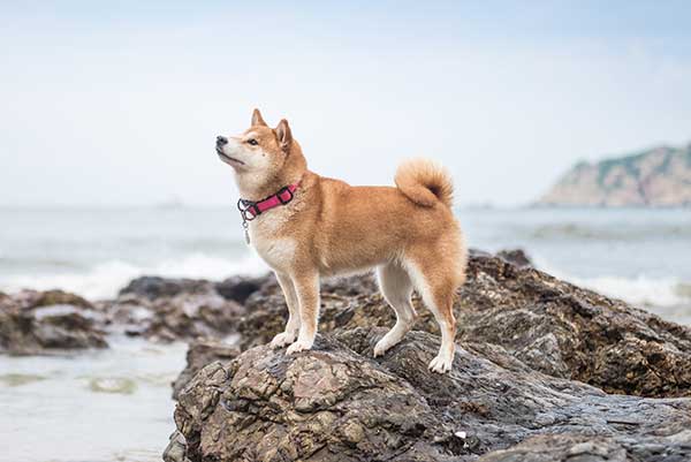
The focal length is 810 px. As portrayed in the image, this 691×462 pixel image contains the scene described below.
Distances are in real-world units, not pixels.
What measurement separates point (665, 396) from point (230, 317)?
37.9 ft

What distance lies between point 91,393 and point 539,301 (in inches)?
245

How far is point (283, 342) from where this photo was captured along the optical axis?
589 cm

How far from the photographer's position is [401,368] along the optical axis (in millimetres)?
5793

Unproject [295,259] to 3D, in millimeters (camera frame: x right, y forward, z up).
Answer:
(-355, 5707, -204)

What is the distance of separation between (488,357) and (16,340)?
10.3 meters

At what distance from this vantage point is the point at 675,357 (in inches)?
282

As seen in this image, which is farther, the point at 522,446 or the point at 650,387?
the point at 650,387

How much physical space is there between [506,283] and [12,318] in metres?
9.89

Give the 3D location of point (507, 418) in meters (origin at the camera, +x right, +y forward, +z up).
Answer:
(1.08, 5.38, -1.25)

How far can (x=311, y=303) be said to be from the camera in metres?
5.70

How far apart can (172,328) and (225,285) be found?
13.0ft

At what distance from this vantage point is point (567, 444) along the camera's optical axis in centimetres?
416

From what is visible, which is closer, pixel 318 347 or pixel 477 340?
pixel 318 347

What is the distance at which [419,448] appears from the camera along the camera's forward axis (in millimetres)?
4945

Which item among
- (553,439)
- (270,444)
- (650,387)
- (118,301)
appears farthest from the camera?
(118,301)

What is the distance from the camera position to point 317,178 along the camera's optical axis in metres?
6.02

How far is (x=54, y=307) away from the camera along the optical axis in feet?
51.1

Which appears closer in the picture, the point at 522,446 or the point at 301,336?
the point at 522,446

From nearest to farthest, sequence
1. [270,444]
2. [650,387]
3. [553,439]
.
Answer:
[553,439], [270,444], [650,387]

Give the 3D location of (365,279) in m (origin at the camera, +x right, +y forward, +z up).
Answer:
(0.29, 11.55, -0.69)

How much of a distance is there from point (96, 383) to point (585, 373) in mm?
7194

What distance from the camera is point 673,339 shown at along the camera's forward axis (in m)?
7.93
